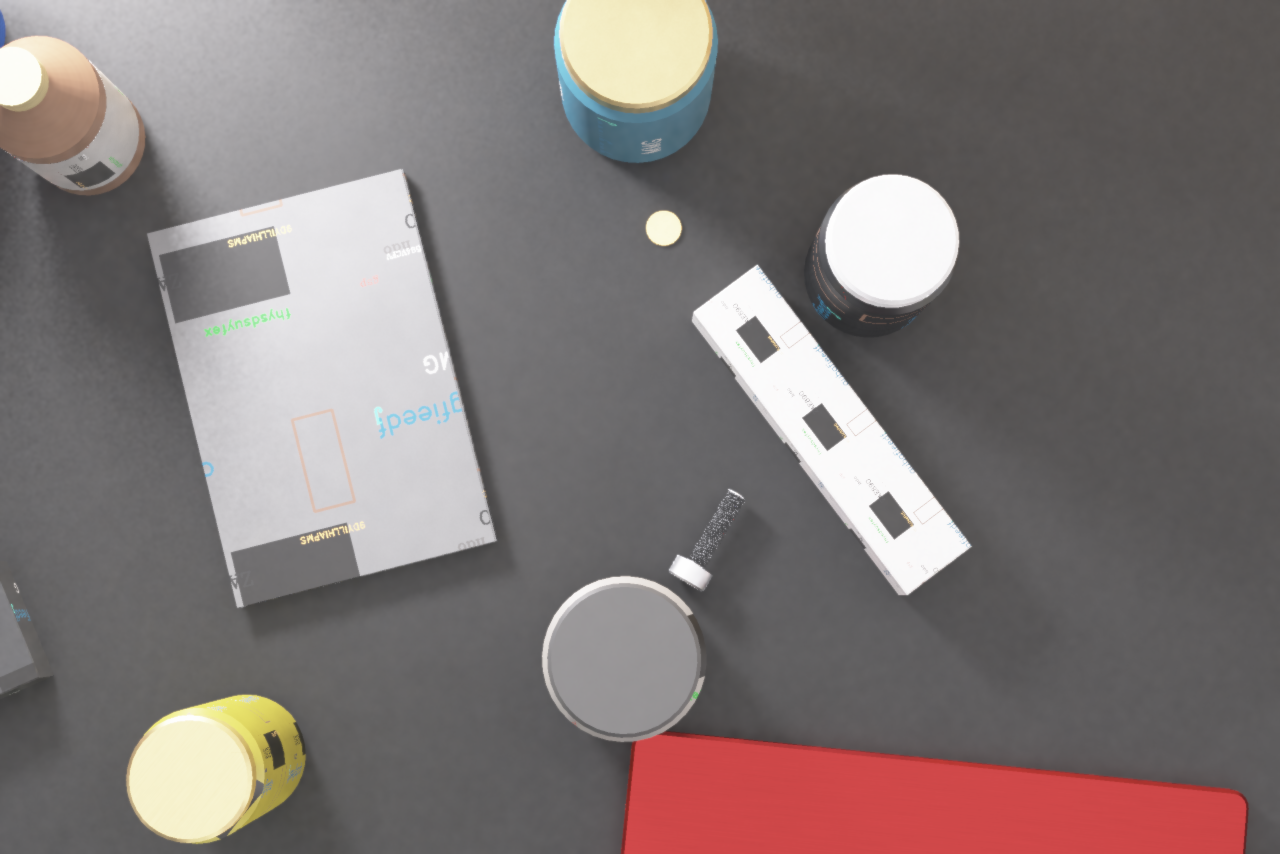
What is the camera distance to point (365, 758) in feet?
3.693

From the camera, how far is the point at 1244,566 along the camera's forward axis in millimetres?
1135

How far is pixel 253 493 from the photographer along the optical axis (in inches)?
44.29

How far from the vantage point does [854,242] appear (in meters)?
1.029

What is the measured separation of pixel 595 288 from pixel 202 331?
0.223 meters

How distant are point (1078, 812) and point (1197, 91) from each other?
417 mm

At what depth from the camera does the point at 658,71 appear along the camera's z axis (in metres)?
1.032

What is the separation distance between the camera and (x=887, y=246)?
1029 millimetres

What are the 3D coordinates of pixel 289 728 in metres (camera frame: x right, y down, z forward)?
(-0.191, 0.164, 1.093)

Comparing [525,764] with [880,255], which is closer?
[880,255]

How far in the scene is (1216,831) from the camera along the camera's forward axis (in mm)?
1111

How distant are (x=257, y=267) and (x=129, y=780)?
0.308 m

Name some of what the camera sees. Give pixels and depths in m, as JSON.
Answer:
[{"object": "coin", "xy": [663, 228], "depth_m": 1.148}]

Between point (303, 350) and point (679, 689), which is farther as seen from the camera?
point (303, 350)

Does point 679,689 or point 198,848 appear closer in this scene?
point 679,689

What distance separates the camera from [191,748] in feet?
3.207

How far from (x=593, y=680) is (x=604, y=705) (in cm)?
1.3

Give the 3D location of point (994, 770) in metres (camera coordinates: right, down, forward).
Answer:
(0.197, 0.191, 1.114)
